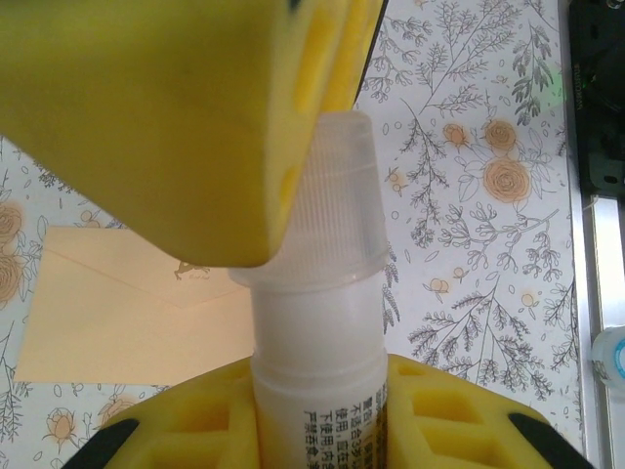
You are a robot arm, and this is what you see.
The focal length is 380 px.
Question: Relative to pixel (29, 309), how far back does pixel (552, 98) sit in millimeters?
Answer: 62 millimeters

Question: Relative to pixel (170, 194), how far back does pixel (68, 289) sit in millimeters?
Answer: 231 millimeters

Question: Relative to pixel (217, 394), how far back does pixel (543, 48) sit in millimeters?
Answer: 272 millimeters

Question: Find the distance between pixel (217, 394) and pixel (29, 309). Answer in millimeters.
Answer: 270 millimeters

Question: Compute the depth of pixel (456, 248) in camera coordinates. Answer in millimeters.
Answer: 291 millimeters

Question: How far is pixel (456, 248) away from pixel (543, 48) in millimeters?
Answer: 214 millimeters

